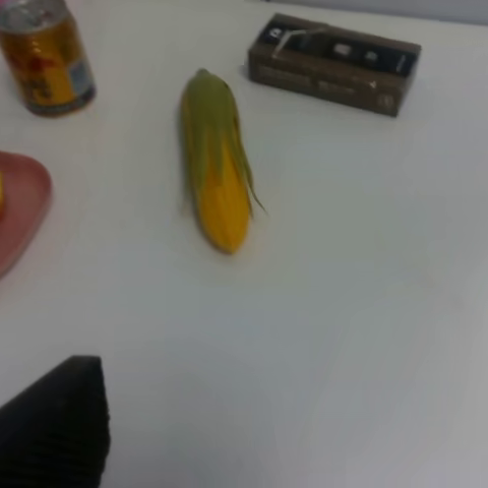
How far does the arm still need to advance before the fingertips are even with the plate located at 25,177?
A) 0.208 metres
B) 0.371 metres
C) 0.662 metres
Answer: B)
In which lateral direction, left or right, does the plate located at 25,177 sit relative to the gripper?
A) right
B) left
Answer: B)
